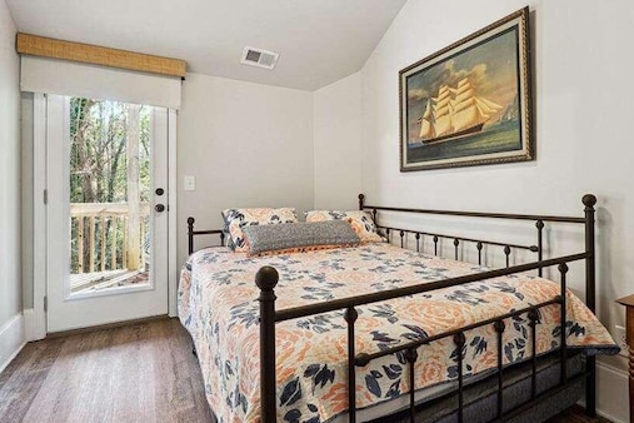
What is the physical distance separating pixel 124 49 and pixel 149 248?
148 cm

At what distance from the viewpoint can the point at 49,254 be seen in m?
2.63

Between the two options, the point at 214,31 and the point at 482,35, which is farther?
the point at 214,31

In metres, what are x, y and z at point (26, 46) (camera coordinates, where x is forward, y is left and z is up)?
(2.41, 1.85, 1.06)

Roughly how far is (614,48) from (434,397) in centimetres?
154

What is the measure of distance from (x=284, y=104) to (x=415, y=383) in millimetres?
2790

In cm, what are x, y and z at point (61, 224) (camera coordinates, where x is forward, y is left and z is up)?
(266, 176, -8)

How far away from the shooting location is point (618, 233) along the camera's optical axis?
139 centimetres

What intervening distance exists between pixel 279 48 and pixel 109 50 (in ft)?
3.91

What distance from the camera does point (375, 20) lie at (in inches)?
104

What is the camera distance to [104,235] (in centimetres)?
279

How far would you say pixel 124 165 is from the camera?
2807 millimetres

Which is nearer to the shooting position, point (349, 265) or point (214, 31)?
point (349, 265)

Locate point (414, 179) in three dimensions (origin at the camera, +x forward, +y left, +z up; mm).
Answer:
(2531, -717, 235)

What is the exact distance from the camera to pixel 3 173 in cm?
223

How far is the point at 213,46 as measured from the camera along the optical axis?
2.70 m

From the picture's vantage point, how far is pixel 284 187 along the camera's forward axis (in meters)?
3.36

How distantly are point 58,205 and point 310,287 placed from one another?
212 cm

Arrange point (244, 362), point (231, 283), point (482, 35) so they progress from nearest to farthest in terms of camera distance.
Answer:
point (244, 362), point (231, 283), point (482, 35)

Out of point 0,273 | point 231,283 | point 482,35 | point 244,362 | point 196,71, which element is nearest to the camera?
point 244,362

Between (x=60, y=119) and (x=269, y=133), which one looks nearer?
(x=60, y=119)

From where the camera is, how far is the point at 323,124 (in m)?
3.41

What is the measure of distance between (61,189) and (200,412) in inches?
74.5
